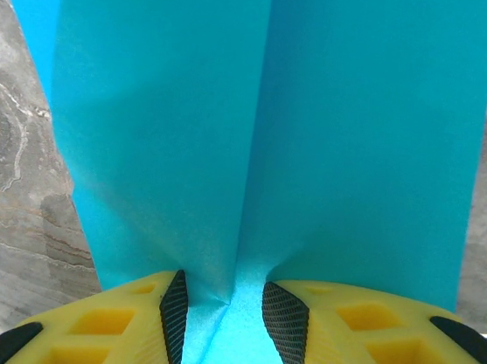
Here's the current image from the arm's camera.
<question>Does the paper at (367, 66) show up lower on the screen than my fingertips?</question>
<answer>No.</answer>
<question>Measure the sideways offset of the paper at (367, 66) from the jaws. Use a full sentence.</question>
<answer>Compared with the fingertips, the paper at (367, 66) sits off to the side by 0.8in to the right.</answer>
